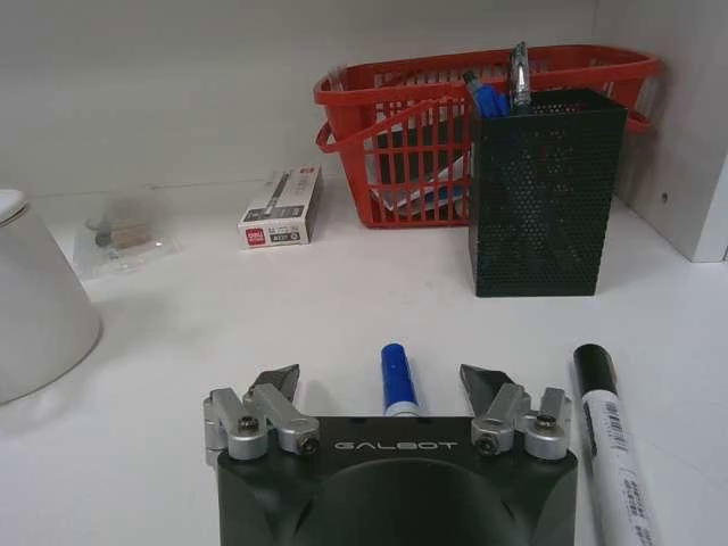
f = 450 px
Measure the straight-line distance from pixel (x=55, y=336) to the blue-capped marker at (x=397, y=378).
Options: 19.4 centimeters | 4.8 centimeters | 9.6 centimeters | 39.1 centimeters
19.4 centimeters
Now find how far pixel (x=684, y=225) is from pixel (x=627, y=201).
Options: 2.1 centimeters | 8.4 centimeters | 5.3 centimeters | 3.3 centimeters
8.4 centimeters
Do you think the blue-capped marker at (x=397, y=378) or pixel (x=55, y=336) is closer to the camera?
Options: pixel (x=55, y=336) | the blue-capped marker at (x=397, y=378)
the blue-capped marker at (x=397, y=378)
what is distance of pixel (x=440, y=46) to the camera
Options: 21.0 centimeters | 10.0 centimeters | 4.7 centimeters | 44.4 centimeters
44.4 centimeters
